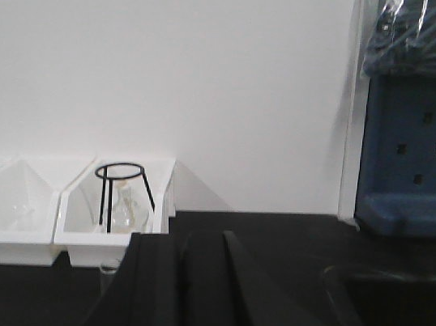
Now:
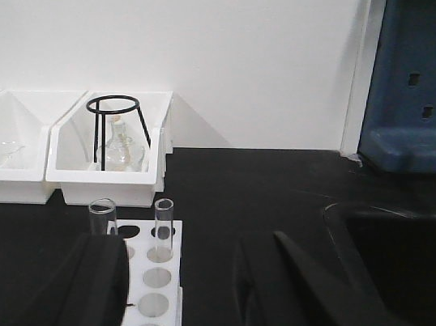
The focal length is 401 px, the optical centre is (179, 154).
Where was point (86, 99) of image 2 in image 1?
[95, 166]
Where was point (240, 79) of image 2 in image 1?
[238, 147]
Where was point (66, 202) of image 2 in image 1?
[72, 264]
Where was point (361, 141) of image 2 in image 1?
[357, 206]
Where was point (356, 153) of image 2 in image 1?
[353, 217]
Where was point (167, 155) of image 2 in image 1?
[170, 218]
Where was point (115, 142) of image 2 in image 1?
[121, 206]
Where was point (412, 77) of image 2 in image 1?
[400, 147]
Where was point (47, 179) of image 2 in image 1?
[55, 241]
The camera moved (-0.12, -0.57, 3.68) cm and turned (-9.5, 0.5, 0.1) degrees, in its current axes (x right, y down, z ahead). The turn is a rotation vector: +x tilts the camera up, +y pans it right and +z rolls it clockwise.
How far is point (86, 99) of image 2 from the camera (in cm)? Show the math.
Match in image 1: (95, 166)
Lens distortion: small
Corrected for the turn = (95, 166) rotated by (9.5, -0.5, -0.1) degrees = (91, 99)
Parallax in x = 91 - 86 = 5 px, too small to triangulate
Depth by eye ~ 69.3 cm
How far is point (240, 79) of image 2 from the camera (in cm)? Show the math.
Match in image 1: (238, 147)
Lens distortion: small
Corrected for the turn = (238, 147) rotated by (9.5, -0.5, -0.1) degrees = (235, 80)
Parallax in x = 235 - 240 = -5 px, too small to triangulate
Depth by eye ~ 70.6 cm
